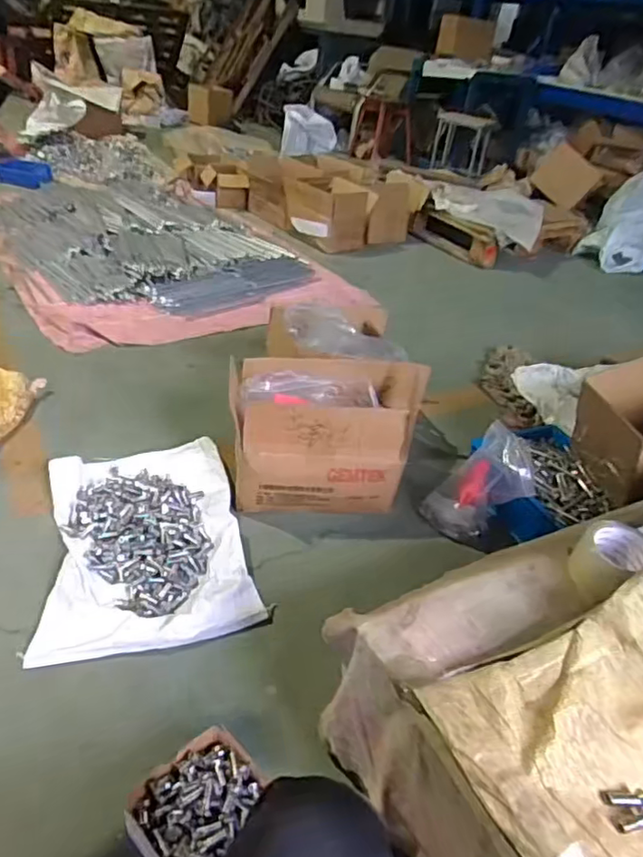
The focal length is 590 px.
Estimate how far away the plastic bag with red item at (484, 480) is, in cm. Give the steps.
Edge pixels: (524, 440), (441, 533)
Actual size ~ 26.2 cm
Size in pixels = sqrt((524 - 441)**2 + (533 - 440)**2) = 125 px
Distance from the camera = focal length * actual size / size in pixels = 590 * 26.2 / 125 = 123.7 cm
